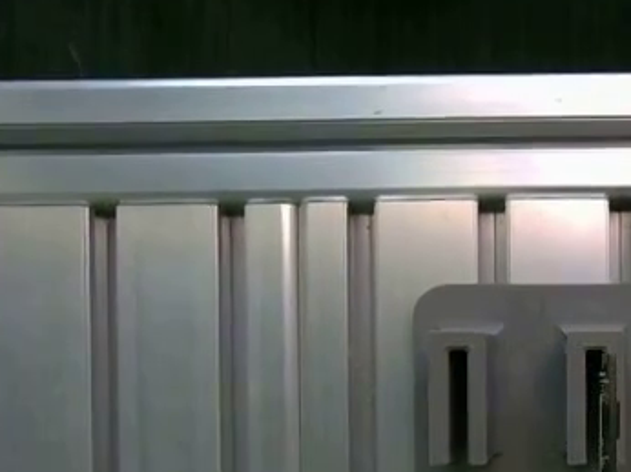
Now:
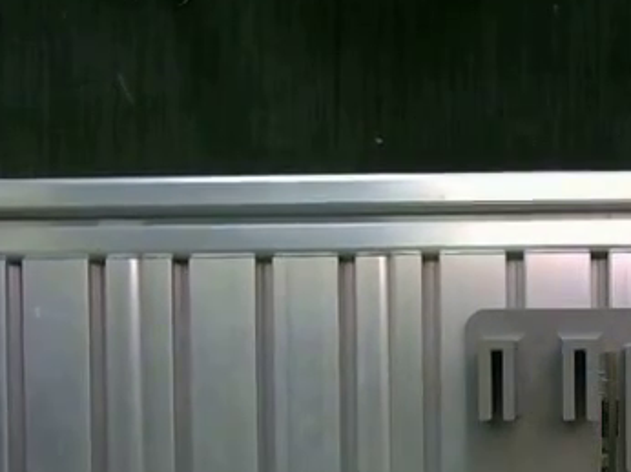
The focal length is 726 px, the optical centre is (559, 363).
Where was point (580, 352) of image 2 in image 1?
[595, 353]
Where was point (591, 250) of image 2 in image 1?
[610, 195]
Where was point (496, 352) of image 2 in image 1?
[458, 353]
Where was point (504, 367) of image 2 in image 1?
[470, 376]
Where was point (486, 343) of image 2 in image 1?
[441, 338]
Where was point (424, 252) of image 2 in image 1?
[351, 198]
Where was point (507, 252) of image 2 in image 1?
[480, 198]
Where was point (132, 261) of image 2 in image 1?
out of view
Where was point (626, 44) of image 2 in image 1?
out of view
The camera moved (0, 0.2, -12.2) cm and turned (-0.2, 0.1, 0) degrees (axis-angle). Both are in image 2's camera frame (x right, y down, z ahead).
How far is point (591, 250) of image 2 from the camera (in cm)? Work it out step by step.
Match in image 1: (610, 195)
Lens distortion: small
Corrected for the turn = (610, 195) rotated by (0.2, -0.1, 0) degrees = (609, 192)
Shift in y = 192 − 250 = -58 px
Pixels from centre = 192 − 363 = -171 px
Depth = (focal length × move down − pixels from centre × move ahead) ÷ shift = (726 × 0.2 − (-171) × (-12.2)) ÷ (-58) = (145.2 − 2086.2) ÷ (-58) = -1941 ÷ (-58) = 33.5 cm
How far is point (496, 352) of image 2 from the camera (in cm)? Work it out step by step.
Match in image 1: (458, 353)
Lens distortion: small
Corrected for the turn = (458, 353) rotated by (0.2, -0.1, 0) degrees = (457, 350)
Shift in x = 457 − 496 = -39 px
Pixels from centre = 457 − 559 = -102 px
Depth = (focal length × move right − pixels from centre × move ahead) ÷ shift = (726 × 0 − (-102) × (-12.2)) ÷ (-39) = (0 − 1244.4) ÷ (-39) = -1244.4 ÷ (-39) = 31.9 cm
